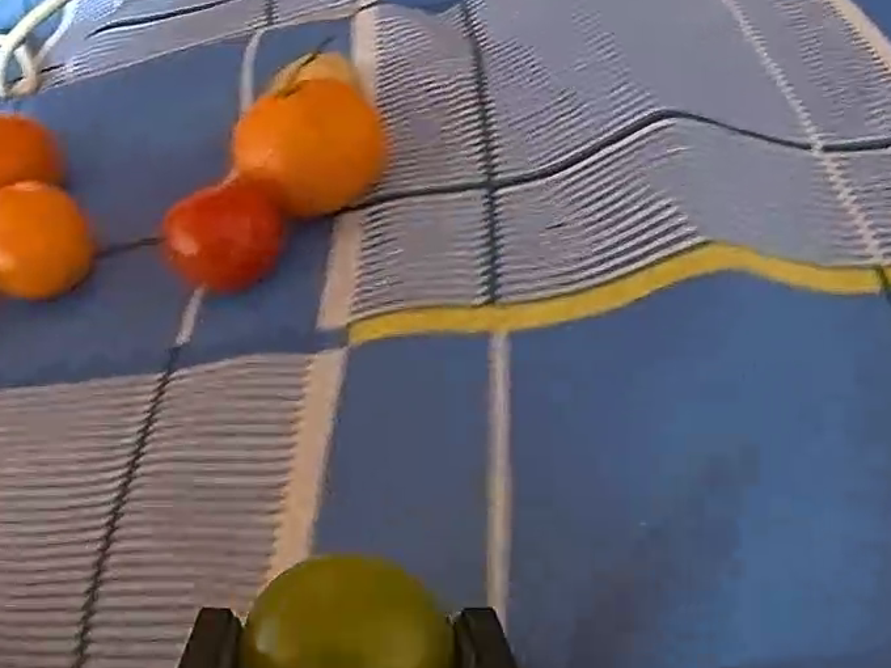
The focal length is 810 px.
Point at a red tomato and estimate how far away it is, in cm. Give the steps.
Location: (219, 236)
Opposite edges: (169, 260), (282, 215)
Size in the image = sqrt((282 - 169)**2 + (260 - 215)**2) = 122 px
True size ~ 3.0 cm
Depth = focal length * true size / size in the image = 810 * 3.0 / 122 = 19.9 cm
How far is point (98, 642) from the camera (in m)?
0.15
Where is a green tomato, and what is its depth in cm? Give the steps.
Location: (350, 656)
Opposite edges: (240, 664), (452, 664)
Size in the image = 452 - 240 = 212 px
True size ~ 3.0 cm
Depth = focal length * true size / size in the image = 810 * 3.0 / 212 = 11.5 cm
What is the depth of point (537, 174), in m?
0.19
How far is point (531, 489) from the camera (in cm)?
14.3
